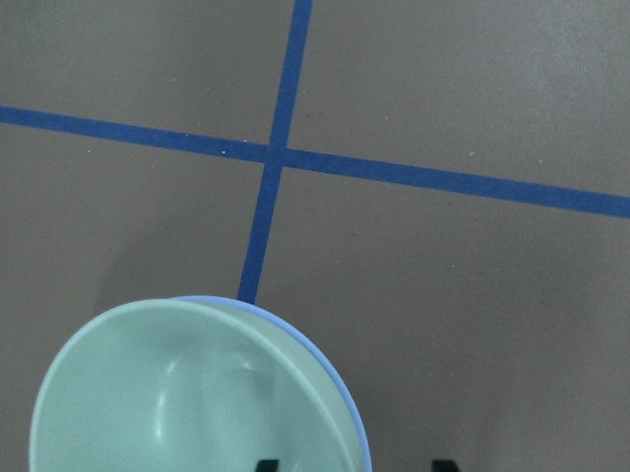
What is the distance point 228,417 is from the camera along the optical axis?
0.226 meters

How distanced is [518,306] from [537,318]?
0.010 meters

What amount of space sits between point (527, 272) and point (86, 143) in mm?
270

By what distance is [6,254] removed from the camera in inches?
11.40

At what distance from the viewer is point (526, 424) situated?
215 mm

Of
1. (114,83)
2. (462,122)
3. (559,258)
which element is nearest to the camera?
(559,258)

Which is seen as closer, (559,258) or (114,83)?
(559,258)

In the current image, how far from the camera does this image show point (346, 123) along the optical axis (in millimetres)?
256

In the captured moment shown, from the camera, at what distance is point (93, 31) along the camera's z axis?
30.0 centimetres

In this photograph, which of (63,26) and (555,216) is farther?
(63,26)

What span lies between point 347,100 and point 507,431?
190 mm

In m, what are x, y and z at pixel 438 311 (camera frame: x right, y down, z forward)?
(0.063, 0.039, 0.231)

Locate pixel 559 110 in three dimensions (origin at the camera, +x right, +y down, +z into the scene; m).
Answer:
(0.126, -0.064, 0.234)

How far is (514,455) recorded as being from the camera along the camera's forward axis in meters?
0.214

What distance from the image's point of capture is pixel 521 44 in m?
0.243

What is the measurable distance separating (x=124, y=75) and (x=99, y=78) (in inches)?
0.70

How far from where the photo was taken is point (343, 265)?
245mm

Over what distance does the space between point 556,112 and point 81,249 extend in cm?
28.2

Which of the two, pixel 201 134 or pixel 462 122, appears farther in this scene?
pixel 201 134

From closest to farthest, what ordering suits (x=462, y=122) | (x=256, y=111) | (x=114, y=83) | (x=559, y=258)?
1. (x=559, y=258)
2. (x=462, y=122)
3. (x=256, y=111)
4. (x=114, y=83)

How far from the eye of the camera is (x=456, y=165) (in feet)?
0.789

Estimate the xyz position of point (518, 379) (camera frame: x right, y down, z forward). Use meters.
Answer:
(0.098, 0.070, 0.219)

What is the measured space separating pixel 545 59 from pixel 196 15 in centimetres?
20.7
